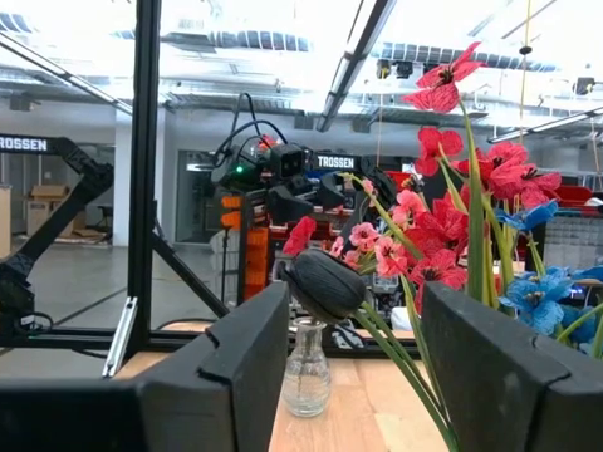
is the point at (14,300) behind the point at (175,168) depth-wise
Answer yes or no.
no

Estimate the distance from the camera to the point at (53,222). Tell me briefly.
Roughly 0.78m from the viewpoint.

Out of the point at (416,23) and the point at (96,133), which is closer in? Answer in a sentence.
The point at (416,23) is nearer the lens.

